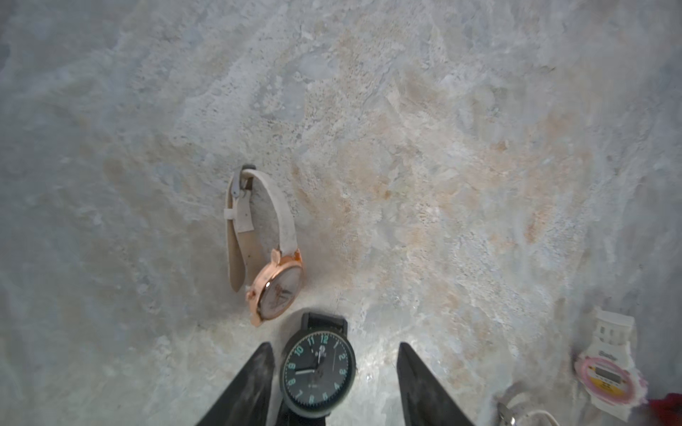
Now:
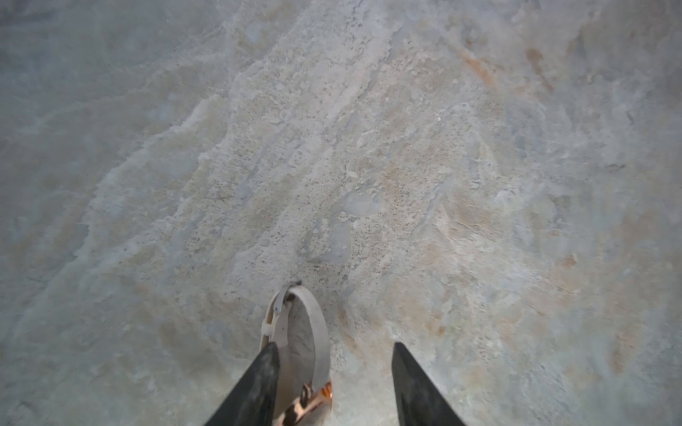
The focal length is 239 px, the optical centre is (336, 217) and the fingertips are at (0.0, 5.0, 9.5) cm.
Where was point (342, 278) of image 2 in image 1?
[296, 136]
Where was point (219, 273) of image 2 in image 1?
[167, 116]
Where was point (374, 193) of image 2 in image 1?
[329, 58]
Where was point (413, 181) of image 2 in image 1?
[368, 53]
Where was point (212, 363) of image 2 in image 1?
[163, 204]
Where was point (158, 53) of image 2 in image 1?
out of view
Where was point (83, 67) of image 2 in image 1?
out of view
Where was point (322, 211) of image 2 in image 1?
[276, 68]
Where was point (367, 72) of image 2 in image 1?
out of view
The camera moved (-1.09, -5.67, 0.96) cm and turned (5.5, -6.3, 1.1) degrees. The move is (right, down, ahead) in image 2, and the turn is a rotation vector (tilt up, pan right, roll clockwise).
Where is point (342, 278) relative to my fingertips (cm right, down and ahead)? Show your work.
In image 1: (296, 136)
Lens distortion: small
Without the rotation = (296, 136) rotated by (-5.5, 6.3, -1.1) degrees = (322, 162)
Disparity in y = 162 − 278 = -116 px
Pixels from centre = 162 − 217 = -55 px
Depth = (focal length × move down − pixels from centre × move ahead) / disparity = (239 × (-5.67) − (-55) × 0.96) / (-116) = (-1355.13 − (-52.8)) / (-116) = -1302.33 / (-116) = 11.2 cm
Right of the camera ≈ 0.3 cm
Down from the camera ≈ 2.7 cm
Offset = (right, down, depth) − fingertips = (0.3, 2.7, 11.2) − (0.0, 5.0, 9.5) = (0.3, -2.3, 1.7) cm
If I closed now, would that point be between the fingertips? no
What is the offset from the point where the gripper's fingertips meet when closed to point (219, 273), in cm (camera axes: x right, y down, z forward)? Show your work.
In image 1: (167, 116)
Lens distortion: small
Without the rotation = (167, 116) rotated by (-5.5, 6.3, -1.1) degrees = (207, 150)
Disparity in y = 150 − 273 = -123 px
Pixels from centre = 150 − 217 = -67 px
Depth = (focal length × move down − pixels from centre × move ahead) / disparity = (239 × (-5.67) − (-67) × 0.96) / (-123) = (-1355.13 − (-64.32)) / (-123) = -1290.81 / (-123) = 10.5 cm
Right of the camera = (x − centre x) × depth / focal length = (219 − 336) × 10.5 / 239 = -5.1 cm
Down from the camera = (y − centre y) × depth / focal length = (273 − 217) × 10.5 / 239 = 2.5 cm
Offset = (right, down, depth) − fingertips = (-5.1, 2.5, 10.5) − (0.0, 5.0, 9.5) = (-5.1, -2.5, 1.0) cm
If I closed now, would that point be between the fingertips? no
